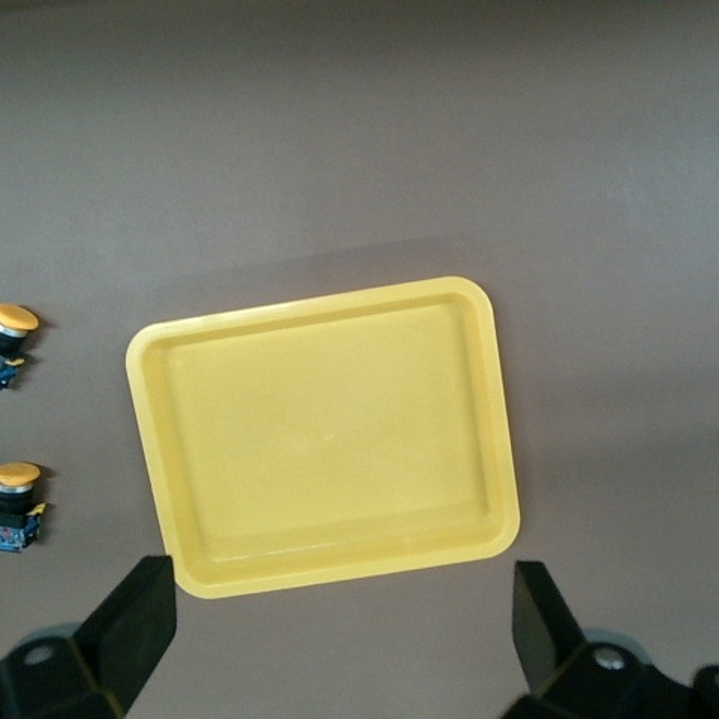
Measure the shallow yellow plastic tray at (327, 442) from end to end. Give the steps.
Real size: about 33.2 cm
Opposite edges: (149, 467), (505, 410)
Apparent size = sqrt((505 - 149)^2 + (467 - 410)^2) = 361 px
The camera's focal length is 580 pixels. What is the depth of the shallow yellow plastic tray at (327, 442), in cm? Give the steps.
Distance from the camera = focal length * real size / apparent size = 580 * 33.2 / 361 = 53.3 cm
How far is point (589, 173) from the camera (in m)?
0.530
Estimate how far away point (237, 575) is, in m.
0.555
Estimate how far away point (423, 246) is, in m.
0.538
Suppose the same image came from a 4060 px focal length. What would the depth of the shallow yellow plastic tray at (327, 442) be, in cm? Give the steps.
Distance from the camera = focal length * real size / apparent size = 4060 * 33.2 / 361 = 373.4 cm
